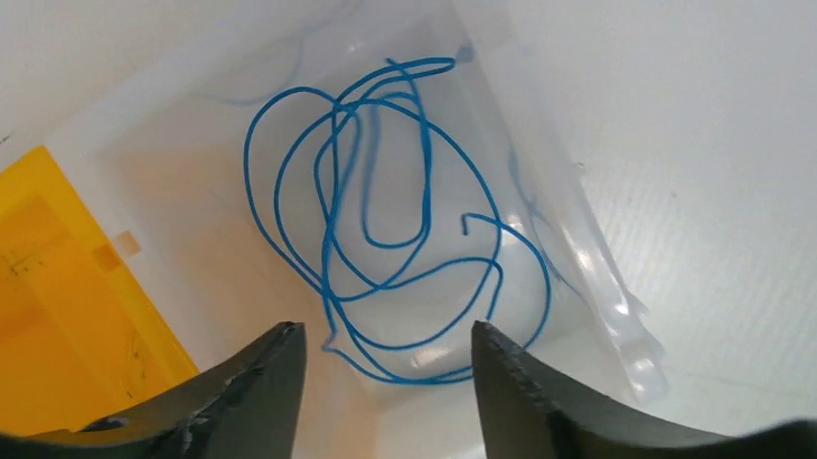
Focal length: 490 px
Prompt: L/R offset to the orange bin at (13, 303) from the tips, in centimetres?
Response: That's 16.9 cm left.

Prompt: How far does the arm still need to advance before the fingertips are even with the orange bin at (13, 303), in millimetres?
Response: 45 mm more.

